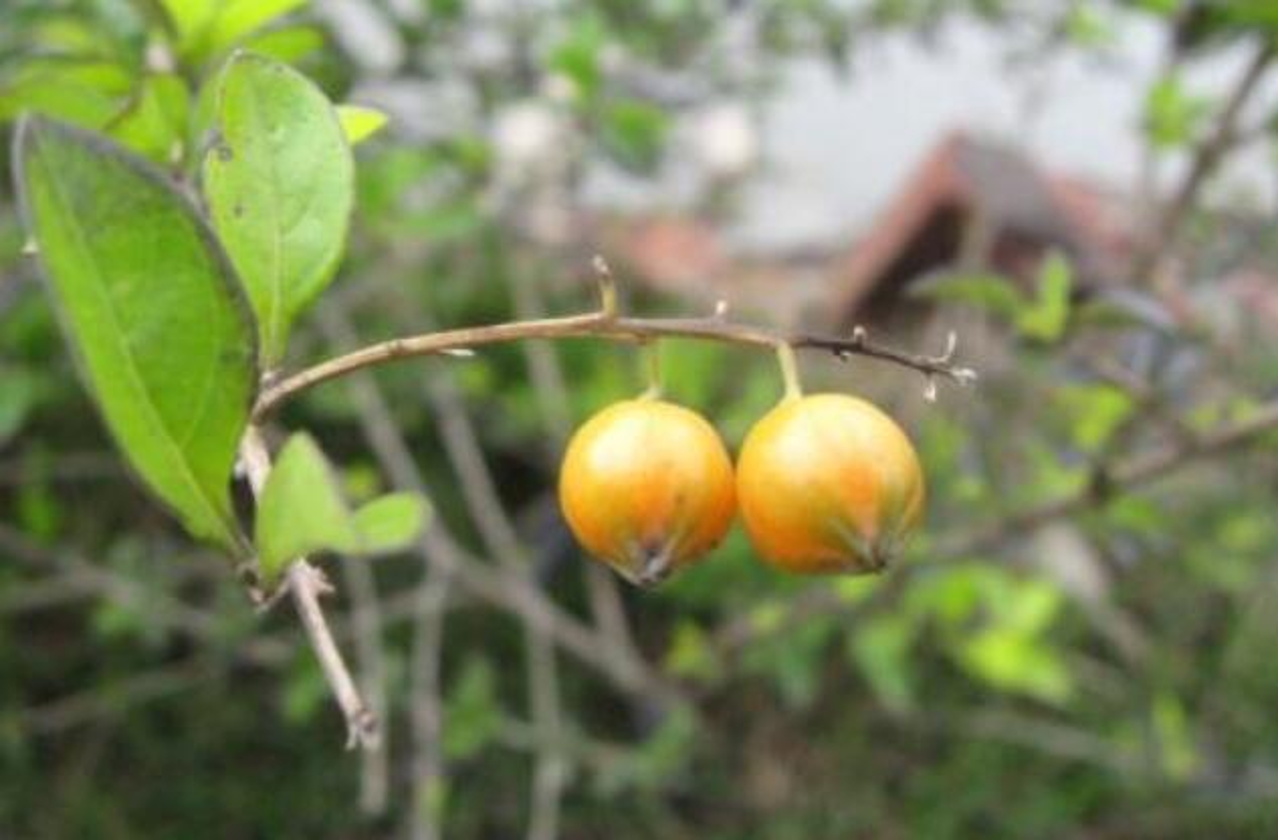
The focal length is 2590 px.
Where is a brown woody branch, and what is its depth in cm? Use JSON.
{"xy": [610, 334], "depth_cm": 15.5}
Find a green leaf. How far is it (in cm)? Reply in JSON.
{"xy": [144, 316], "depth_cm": 14.9}
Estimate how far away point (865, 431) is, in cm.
15.3
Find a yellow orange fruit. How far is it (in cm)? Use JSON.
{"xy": [828, 485], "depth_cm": 15.1}
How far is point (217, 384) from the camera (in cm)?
15.4
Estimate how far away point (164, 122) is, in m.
0.197
